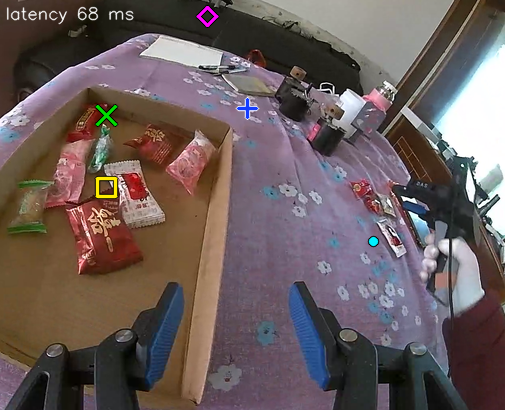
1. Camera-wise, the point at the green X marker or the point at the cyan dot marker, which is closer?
The point at the green X marker.
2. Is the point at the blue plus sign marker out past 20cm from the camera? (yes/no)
Yes.
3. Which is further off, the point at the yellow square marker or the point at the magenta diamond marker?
The point at the magenta diamond marker.
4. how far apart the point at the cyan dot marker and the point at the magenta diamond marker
150.2cm.
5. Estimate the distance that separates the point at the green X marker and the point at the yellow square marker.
12.9cm.
